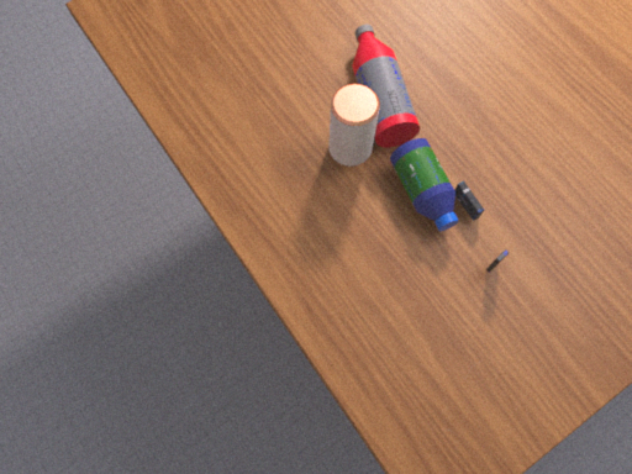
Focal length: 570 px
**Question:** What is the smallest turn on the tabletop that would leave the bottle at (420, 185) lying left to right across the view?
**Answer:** 68 degrees

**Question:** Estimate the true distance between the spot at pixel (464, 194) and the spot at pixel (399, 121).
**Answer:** 0.14 meters

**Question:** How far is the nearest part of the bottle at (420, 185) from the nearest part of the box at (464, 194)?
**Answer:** 0.01 meters

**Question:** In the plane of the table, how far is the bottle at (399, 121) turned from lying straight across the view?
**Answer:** 77 degrees

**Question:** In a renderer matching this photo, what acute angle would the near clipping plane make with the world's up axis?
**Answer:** 69 degrees

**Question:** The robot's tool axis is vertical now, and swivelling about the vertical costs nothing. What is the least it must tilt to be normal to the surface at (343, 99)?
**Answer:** 1 degree

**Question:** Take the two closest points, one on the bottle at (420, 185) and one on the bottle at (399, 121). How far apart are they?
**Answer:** 0.02 meters

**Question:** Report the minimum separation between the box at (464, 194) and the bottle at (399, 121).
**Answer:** 0.10 meters

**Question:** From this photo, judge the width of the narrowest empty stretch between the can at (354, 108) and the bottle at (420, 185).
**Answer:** 0.03 meters

